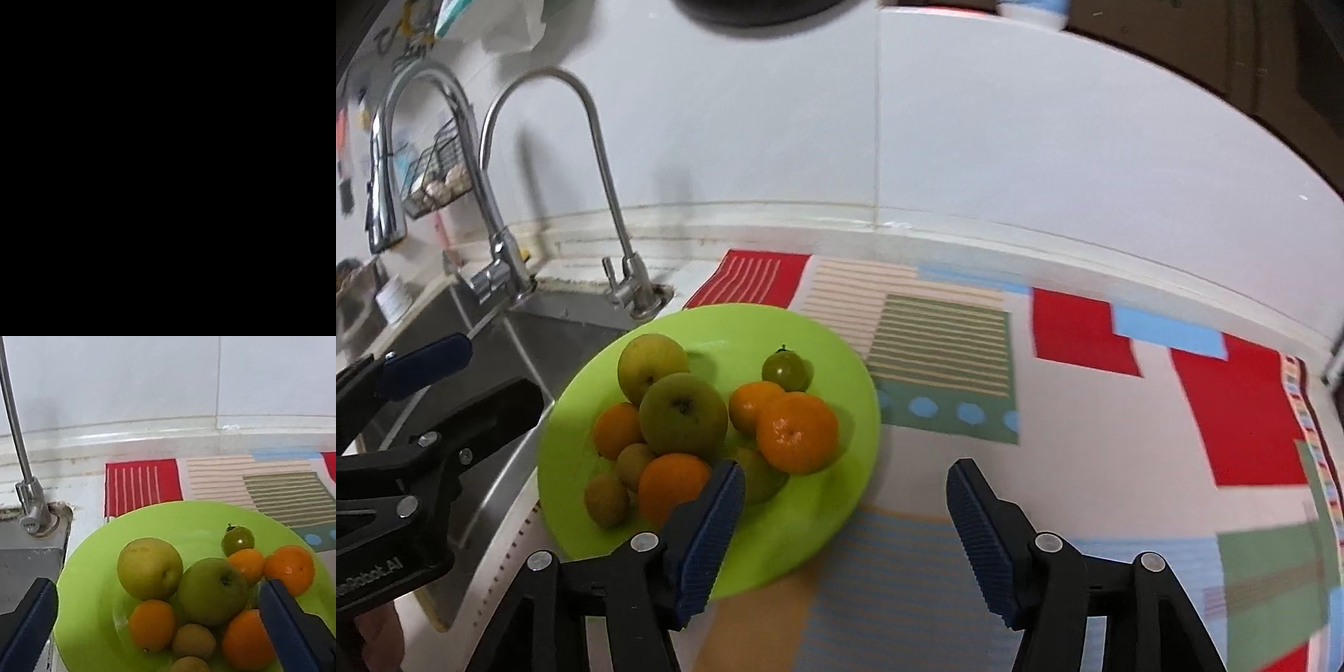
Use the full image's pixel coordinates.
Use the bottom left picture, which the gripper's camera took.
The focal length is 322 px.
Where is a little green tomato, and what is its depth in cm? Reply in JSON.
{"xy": [238, 540], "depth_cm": 26.4}
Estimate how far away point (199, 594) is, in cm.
20.1
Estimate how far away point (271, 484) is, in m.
0.370
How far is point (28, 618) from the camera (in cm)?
8.7
